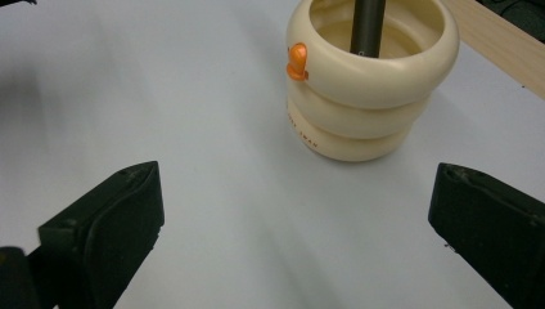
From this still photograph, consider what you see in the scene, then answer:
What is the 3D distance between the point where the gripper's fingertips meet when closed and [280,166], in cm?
11.5

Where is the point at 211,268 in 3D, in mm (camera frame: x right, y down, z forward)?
(-42, 78, 191)

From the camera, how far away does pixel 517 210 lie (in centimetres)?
6.5

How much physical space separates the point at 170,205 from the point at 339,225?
129mm

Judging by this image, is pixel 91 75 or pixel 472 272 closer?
pixel 472 272

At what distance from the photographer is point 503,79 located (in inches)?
10.24

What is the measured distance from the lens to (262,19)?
32.4 cm

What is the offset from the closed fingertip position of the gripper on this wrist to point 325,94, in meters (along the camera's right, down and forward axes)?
(0.023, -0.042, 0.054)

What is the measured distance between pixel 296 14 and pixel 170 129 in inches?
5.81

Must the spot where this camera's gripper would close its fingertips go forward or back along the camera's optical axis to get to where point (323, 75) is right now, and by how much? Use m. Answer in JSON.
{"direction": "forward", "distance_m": 0.041}

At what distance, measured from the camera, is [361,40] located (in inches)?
7.18

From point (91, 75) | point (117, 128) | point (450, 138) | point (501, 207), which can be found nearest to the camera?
point (501, 207)

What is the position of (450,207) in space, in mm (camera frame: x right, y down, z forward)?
(53, 16, 82)

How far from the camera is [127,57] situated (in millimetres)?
304

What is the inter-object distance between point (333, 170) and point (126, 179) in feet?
0.567

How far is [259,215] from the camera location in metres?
0.208

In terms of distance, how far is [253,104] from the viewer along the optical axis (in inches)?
10.29

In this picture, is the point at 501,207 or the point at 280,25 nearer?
the point at 501,207

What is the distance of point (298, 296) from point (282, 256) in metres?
0.027

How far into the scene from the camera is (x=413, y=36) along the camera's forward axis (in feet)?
0.637

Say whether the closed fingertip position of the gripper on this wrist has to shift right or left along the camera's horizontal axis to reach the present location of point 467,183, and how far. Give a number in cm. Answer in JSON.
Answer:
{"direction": "right", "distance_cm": 4.5}

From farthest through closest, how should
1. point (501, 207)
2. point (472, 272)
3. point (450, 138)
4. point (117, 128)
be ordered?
1. point (117, 128)
2. point (450, 138)
3. point (472, 272)
4. point (501, 207)

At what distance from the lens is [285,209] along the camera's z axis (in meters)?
0.209

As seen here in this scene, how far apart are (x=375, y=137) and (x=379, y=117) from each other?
0.067ft

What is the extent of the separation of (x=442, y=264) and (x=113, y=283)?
19.7 cm

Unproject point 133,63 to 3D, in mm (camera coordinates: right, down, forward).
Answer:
(-149, -97, 299)
